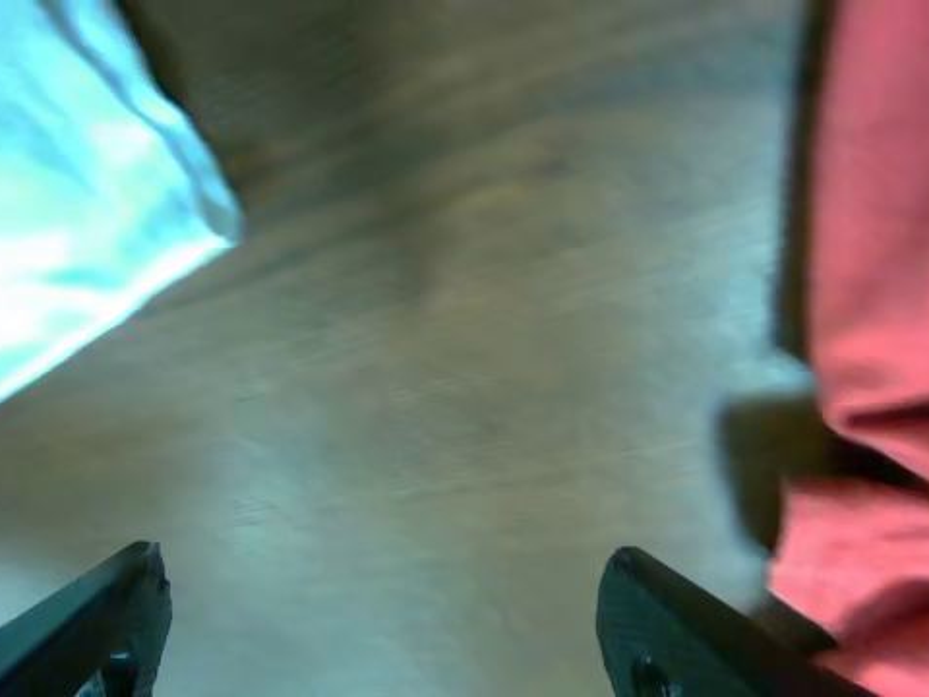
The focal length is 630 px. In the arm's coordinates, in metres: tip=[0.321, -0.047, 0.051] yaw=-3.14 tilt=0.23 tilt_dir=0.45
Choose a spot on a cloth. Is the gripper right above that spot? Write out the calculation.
Cloth: at (889, 570)
Going straight down, the gripper lands at: (438, 367)
Offset right in the picture ≈ 0.097 m
Offset up in the picture ≈ -0.026 m
Picture right, in the arm's axes = (cos(yaw), sin(yaw)) = (cos(-3.14), sin(-3.14)) = (-1.000, -0.002)
Picture up, in the arm's axes = (-sin(yaw), cos(yaw)) = (0.002, -1.000)
Move = offset right * picture right + offset up * picture up = 0.097 * (-1.000, -0.002) + (-0.026) * (0.002, -1.000) = (-0.097, 0.026) m
New position = tip + move = (0.321, -0.047) + (-0.097, 0.026) = (0.224, -0.021) m
Length of the move = sqrt((-0.097)^2 + 0.026^2) = 0.100 m
Lined up (within 0.02 m)? 0.100 >= 0.02, so no
